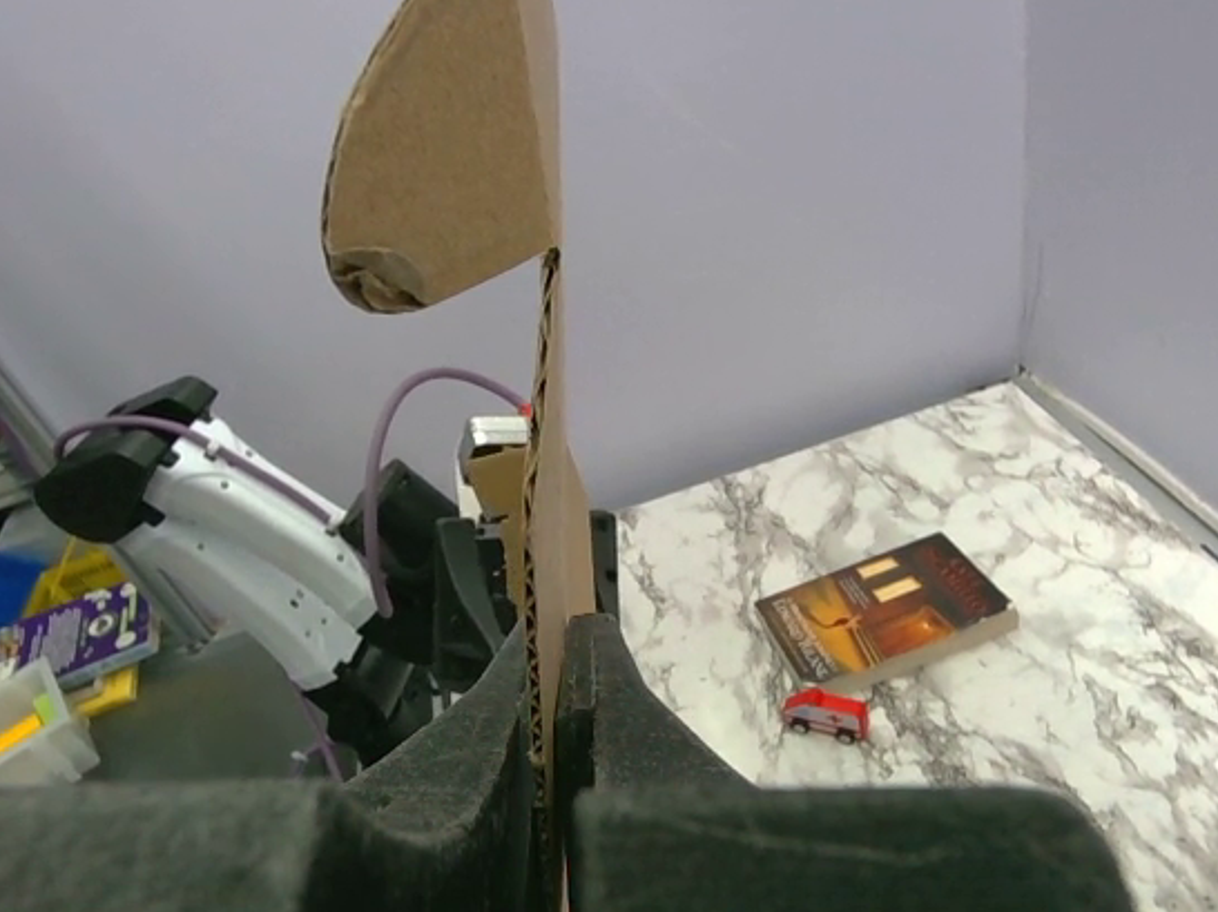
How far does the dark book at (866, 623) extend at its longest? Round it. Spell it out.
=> Nineteen centimetres
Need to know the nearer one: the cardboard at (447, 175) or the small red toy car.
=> The cardboard
